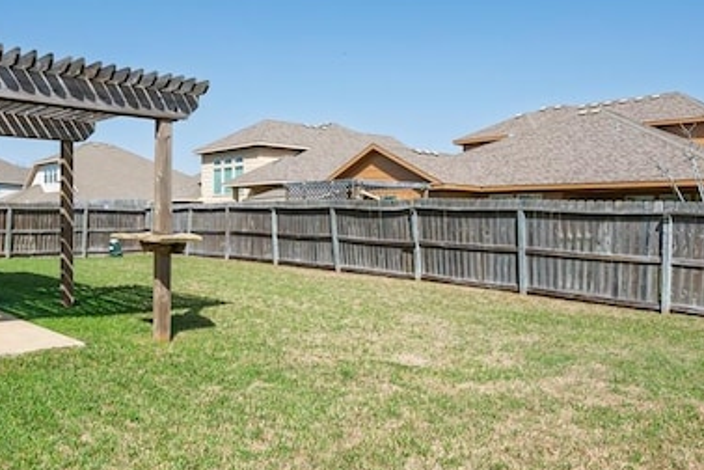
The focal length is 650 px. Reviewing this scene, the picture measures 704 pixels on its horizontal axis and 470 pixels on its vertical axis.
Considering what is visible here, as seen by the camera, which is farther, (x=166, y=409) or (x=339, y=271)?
(x=339, y=271)

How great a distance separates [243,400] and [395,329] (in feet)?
11.2

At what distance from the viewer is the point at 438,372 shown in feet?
19.1

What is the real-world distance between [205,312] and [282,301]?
5.09 ft

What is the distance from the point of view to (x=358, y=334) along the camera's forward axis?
7.40 m

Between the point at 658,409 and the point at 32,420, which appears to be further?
the point at 658,409

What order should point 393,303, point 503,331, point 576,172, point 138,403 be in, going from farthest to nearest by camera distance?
point 576,172 → point 393,303 → point 503,331 → point 138,403

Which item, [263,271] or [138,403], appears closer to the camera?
[138,403]

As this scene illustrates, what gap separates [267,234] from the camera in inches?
646

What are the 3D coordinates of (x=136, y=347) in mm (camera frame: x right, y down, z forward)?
(-2127, 1111, 6223)

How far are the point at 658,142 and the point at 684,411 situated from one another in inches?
575

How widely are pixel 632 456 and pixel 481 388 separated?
147cm

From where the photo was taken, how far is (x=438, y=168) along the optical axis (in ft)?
68.9

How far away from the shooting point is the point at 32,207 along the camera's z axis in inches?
688

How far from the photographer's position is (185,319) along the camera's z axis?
26.0 feet

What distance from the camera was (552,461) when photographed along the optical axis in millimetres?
3828

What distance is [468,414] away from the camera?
15.1 ft

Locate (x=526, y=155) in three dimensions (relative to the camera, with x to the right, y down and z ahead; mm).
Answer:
(5054, -2320, 19462)

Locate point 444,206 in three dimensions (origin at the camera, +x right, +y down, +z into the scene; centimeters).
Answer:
(173, -55, 1252)

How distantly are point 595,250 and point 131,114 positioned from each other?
7.38m

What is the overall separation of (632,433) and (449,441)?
4.09ft

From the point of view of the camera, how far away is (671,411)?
4895 mm

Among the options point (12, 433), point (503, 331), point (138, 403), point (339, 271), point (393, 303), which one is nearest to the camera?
point (12, 433)
